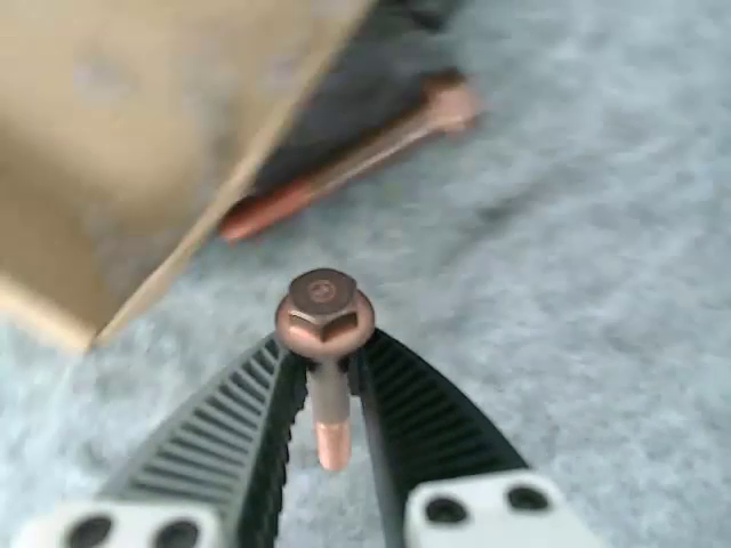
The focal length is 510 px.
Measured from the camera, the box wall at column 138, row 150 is 139 millimetres away.
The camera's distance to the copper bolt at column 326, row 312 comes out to 104 millimetres.
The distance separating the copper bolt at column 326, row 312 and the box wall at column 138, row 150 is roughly 76 millimetres.
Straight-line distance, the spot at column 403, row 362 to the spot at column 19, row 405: 127 millimetres.
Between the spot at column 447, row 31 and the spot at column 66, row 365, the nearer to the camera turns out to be the spot at column 447, row 31.
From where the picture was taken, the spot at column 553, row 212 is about 130 millimetres away.
